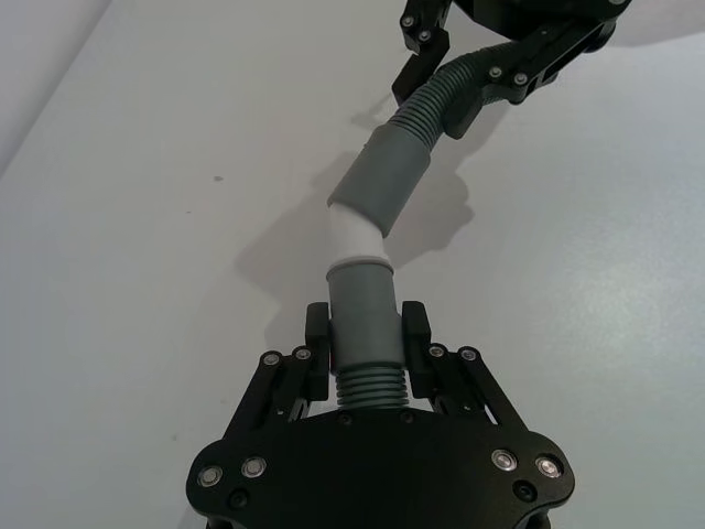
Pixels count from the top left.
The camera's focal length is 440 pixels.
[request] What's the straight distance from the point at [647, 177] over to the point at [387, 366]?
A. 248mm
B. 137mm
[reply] A. 248mm
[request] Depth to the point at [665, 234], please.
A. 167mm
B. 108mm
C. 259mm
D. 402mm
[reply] C. 259mm
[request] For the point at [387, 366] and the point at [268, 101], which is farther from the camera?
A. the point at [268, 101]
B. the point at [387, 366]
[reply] A. the point at [268, 101]
